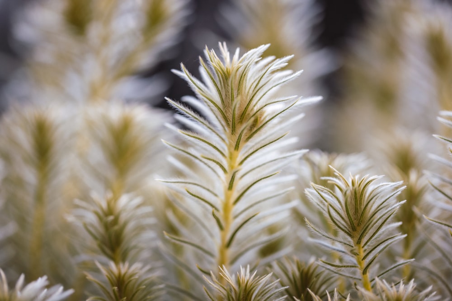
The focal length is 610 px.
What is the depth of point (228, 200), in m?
0.25
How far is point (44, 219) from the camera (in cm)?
31.8
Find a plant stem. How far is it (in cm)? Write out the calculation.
Pixel: (228, 209)
Edge pixels: (221, 266), (233, 144)
Size in pixels = sqrt((233 - 221)**2 + (266 - 144)**2) = 123 px
Real size ~ 5.0 cm
Distance = focal length * real size / size in pixels = 610 * 5.0 / 123 = 24.8 cm
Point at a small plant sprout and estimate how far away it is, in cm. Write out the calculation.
Pixel: (358, 223)
Edge pixels: (350, 174), (365, 289)
Size in pixels = sqrt((365 - 350)**2 + (289 - 174)**2) = 116 px
Real size ~ 4.3 cm
Distance = focal length * real size / size in pixels = 610 * 4.3 / 116 = 22.6 cm
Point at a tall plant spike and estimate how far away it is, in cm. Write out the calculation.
Pixel: (235, 152)
Edge pixels: (224, 267), (246, 53)
Size in pixels = sqrt((246 - 224)**2 + (267 - 53)**2) = 215 px
Real size ~ 8.7 cm
Distance = focal length * real size / size in pixels = 610 * 8.7 / 215 = 24.7 cm
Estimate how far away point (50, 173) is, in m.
0.32
